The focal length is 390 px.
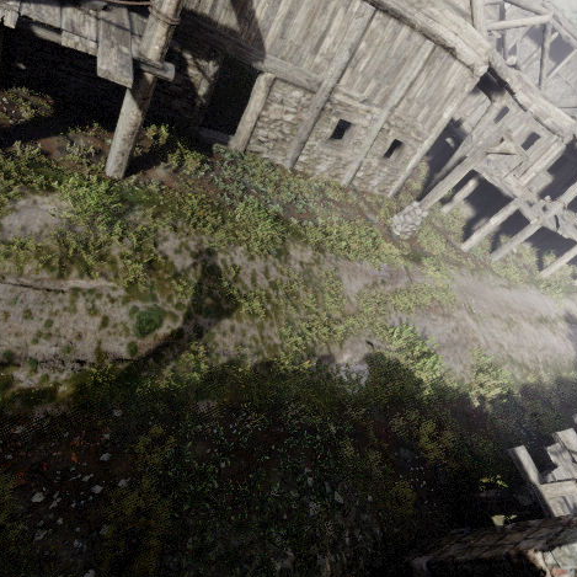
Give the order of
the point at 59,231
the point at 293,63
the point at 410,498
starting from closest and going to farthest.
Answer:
the point at 59,231, the point at 410,498, the point at 293,63

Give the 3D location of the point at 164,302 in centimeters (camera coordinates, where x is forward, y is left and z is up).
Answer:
(732, 224, -21)

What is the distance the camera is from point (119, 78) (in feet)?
20.3

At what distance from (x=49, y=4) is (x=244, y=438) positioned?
783cm

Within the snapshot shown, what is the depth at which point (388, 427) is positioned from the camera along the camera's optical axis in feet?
28.5

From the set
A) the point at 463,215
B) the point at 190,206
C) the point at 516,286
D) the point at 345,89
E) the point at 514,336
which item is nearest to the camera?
the point at 190,206

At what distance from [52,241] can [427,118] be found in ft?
37.8

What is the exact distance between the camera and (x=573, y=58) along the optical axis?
33.2m

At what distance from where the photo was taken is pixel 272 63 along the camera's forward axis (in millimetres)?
9623

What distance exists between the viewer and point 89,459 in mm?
5645

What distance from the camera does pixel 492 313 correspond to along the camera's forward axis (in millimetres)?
14141

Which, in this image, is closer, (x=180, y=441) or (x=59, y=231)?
(x=180, y=441)

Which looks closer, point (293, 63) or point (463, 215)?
point (293, 63)

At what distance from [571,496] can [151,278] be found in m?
9.02

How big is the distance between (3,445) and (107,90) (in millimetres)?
7673

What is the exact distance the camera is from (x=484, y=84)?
1336 cm

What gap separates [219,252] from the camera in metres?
8.67

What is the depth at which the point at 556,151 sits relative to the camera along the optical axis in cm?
1585

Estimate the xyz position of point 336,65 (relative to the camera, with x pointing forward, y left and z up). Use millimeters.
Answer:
(10085, -1303, 6028)

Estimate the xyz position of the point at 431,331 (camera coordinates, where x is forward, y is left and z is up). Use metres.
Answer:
(11.27, -4.12, -1.20)

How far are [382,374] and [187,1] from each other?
932 cm

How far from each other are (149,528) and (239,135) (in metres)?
9.41

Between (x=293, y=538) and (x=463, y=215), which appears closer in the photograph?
(x=293, y=538)
